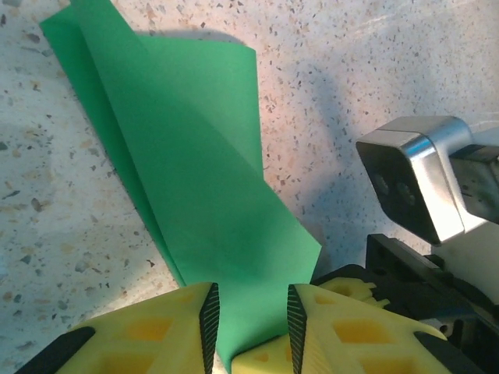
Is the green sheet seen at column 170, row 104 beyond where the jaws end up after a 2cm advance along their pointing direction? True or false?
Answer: true
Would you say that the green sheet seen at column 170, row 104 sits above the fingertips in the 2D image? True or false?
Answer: True.
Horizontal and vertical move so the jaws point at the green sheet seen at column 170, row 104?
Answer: 2.9cm left and 5.1cm up in the tool frame.
